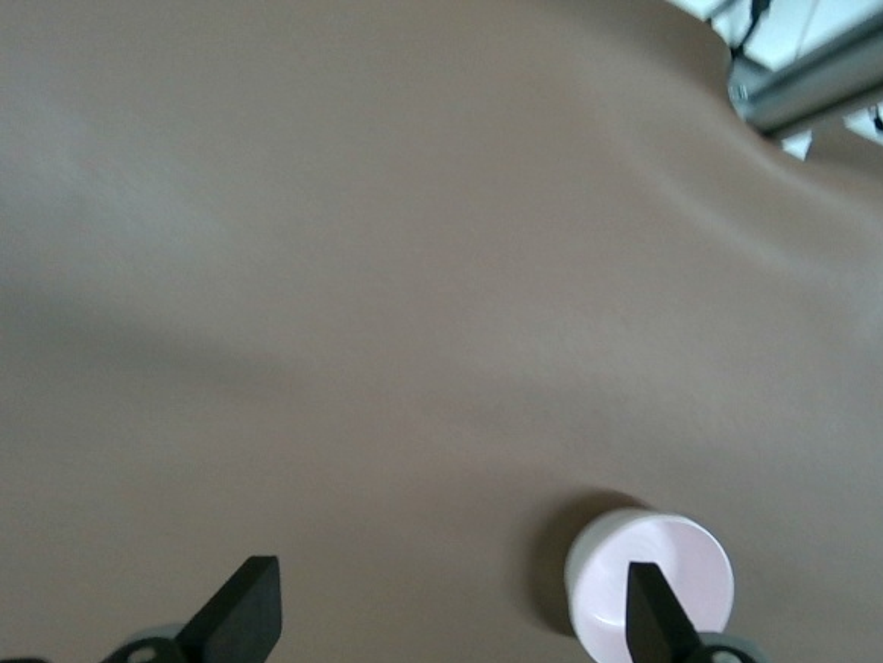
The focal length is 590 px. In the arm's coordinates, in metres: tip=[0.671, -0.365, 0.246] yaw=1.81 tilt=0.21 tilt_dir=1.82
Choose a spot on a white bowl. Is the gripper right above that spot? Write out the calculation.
White bowl: at (619, 539)
Spot straight below the gripper: (403, 435)
Offset right in the image ≈ 0.150 m
Offset up in the image ≈ -0.082 m
Image right, in the arm's axes = (cos(yaw), sin(yaw)) = (cos(1.81), sin(1.81)) = (-0.237, 0.972)
Image up, in the arm's axes = (-sin(yaw), cos(yaw)) = (-0.972, -0.237)
Move = offset right * image right + offset up * image up = 0.150 * (-0.237, 0.972) + (-0.082) * (-0.972, -0.237) = (0.044, 0.165) m
Target = tip + move = (0.671, -0.365) + (0.044, 0.165) = (0.715, -0.200) m
Length of the move = sqrt(0.044^2 + 0.165^2) = 0.171 m
Lined up (within 0.02 m)? 0.171 >= 0.02, so no
